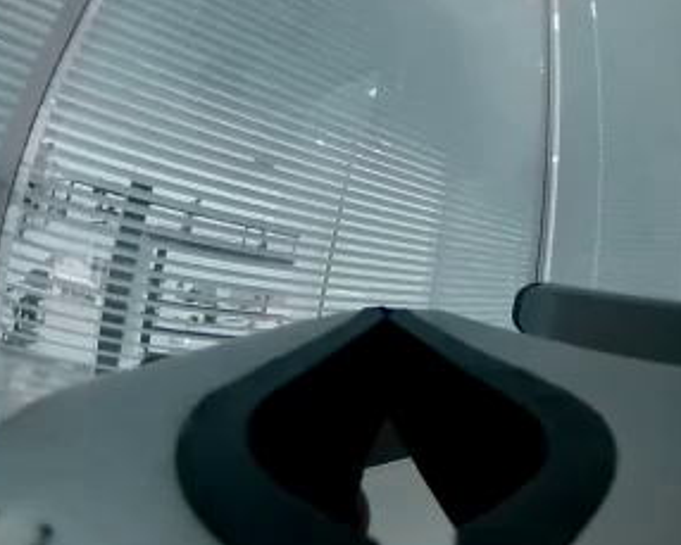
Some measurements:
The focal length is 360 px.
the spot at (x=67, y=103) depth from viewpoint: 16.5 in
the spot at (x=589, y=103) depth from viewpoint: 34.3 in
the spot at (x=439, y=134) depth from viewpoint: 29.7 in
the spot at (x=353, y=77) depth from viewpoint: 24.5 in
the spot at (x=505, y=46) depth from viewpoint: 32.7 in
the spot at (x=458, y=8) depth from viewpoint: 28.1 in
